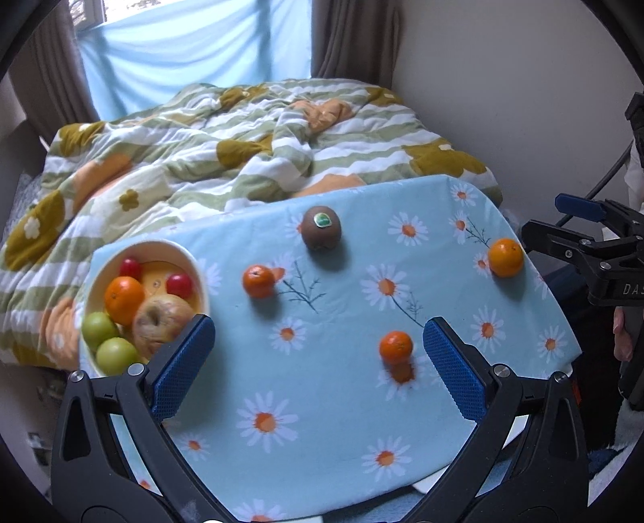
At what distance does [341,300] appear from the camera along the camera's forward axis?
280 millimetres

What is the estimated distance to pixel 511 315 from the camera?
10.58 inches

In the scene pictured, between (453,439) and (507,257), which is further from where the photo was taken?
(507,257)

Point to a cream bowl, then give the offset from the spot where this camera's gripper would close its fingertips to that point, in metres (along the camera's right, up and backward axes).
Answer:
(155,275), offset (-0.215, -0.004, -0.142)

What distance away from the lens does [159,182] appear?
0.58 meters

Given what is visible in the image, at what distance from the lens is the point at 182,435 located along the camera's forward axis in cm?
17.7

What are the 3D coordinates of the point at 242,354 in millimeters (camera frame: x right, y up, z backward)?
(-84, -117, -239)

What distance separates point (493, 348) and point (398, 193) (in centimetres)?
27.6

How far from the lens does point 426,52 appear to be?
807 mm

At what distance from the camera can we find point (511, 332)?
25.5 cm

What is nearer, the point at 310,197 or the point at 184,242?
the point at 184,242

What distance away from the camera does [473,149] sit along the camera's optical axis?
0.80m

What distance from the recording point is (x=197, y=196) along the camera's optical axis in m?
0.58

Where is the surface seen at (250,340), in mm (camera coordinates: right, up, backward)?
(-75, -103, -248)

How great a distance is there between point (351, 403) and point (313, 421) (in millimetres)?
44

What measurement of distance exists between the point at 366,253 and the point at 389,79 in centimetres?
130.7

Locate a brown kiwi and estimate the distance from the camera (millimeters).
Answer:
(322, 228), 290 millimeters

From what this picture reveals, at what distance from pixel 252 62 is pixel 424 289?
4.727ft

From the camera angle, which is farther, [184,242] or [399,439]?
[184,242]
